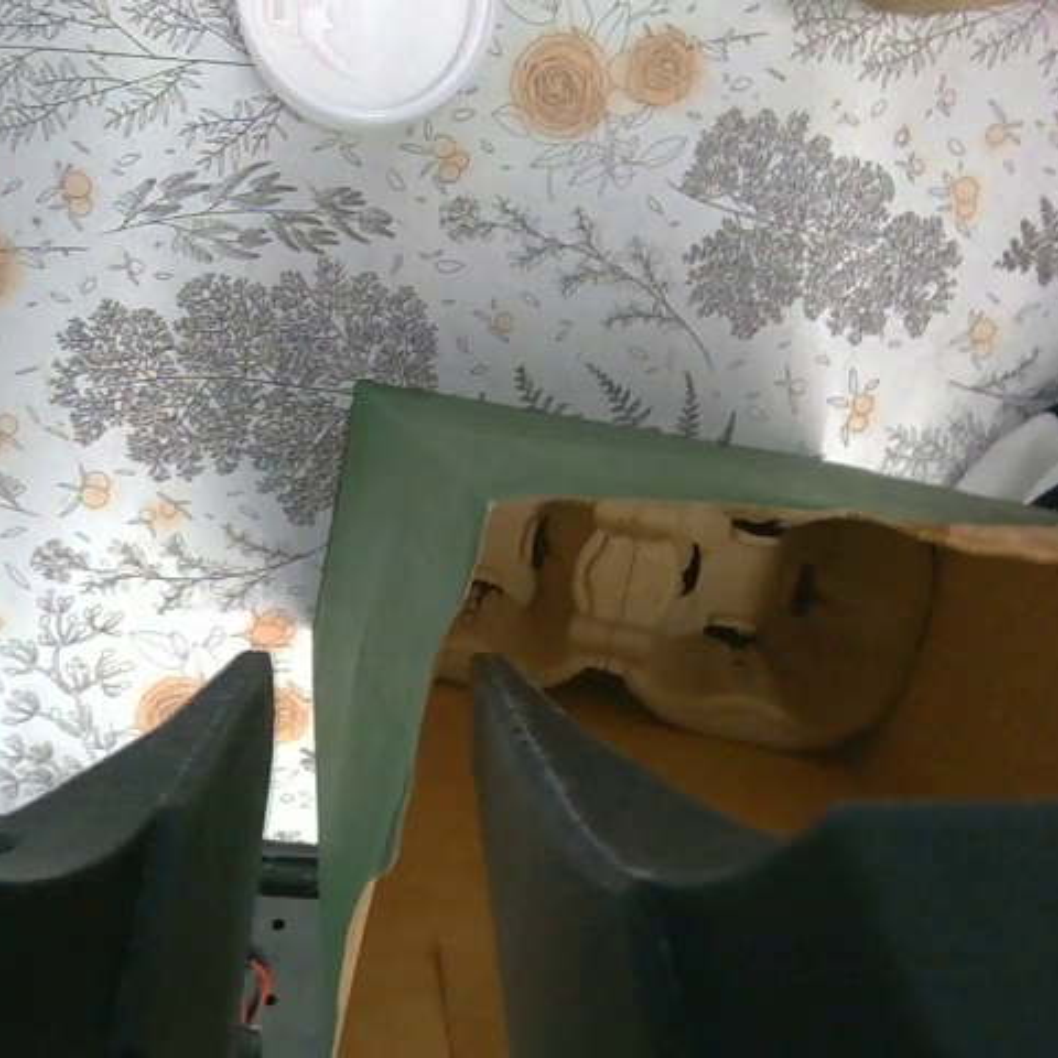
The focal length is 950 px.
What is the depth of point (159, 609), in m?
0.40
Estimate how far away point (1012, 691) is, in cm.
29.1
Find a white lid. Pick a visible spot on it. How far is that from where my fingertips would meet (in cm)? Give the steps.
Where the fingertips would meet: pixel (376, 659), depth ≈ 14.9 cm
White lid: pixel (362, 60), depth ≈ 33.9 cm
Forward = object depth - fingertip depth = 33.9 - 14.9 = 19.0 cm
Right of the fingertips ≈ -0.8 cm
Down from the fingertips ≈ -19.1 cm
Straight-line distance = sqrt(forward^2 + right^2 + down^2) = sqrt(19.0^2 + (-0.8)^2 + (-19.1)^2) = 27.0 cm
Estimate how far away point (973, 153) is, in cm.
39.1
